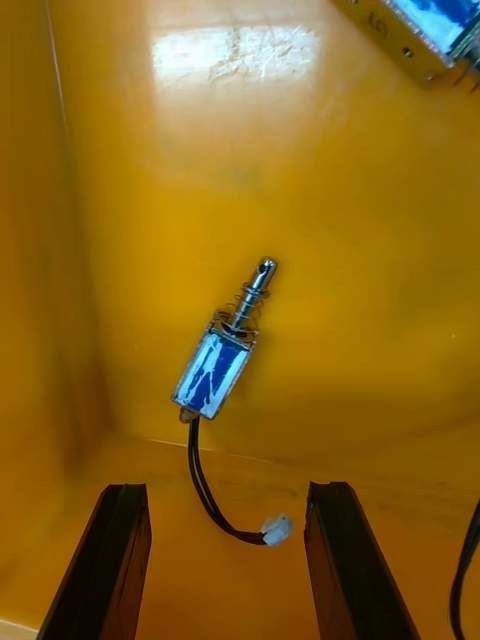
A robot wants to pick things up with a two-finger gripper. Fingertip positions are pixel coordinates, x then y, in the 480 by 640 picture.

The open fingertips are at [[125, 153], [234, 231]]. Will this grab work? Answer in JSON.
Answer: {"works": false, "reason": "misses"}

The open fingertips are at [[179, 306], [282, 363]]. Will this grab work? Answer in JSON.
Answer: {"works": true}

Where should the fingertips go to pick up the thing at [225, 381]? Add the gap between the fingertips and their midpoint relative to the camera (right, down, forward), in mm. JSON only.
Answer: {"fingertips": [[173, 314], [280, 370]], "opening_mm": 38, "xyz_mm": [-1, 10, 124]}

